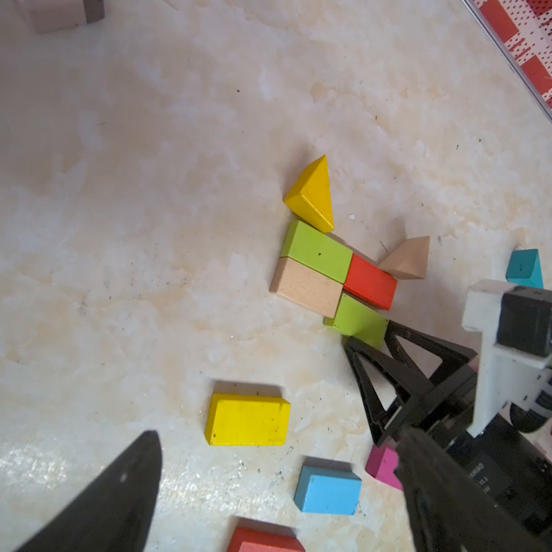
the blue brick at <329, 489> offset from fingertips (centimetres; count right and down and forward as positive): [4.1, 18.0, 9.3]
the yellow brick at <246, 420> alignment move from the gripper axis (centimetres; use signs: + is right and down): [-2.5, 10.4]
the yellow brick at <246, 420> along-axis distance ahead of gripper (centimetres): 9.4
